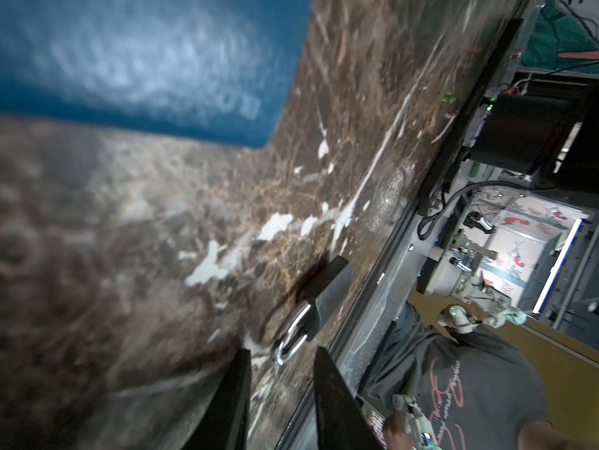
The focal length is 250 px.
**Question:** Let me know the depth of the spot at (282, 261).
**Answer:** That's 9.1 centimetres.

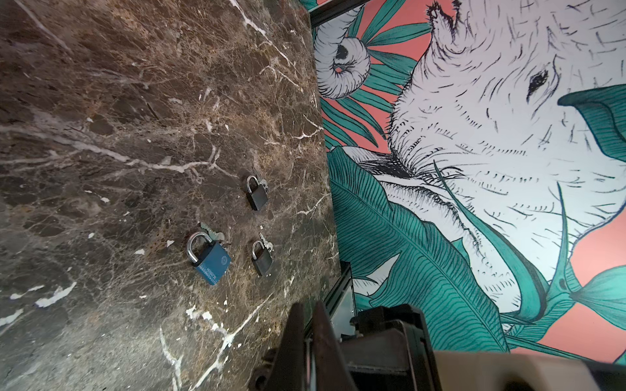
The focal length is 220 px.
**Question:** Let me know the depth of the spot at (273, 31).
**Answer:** That's 44.4 centimetres.

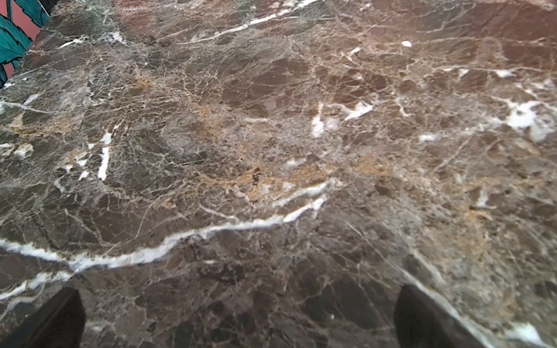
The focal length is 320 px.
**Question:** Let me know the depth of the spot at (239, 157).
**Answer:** That's 20.7 centimetres.

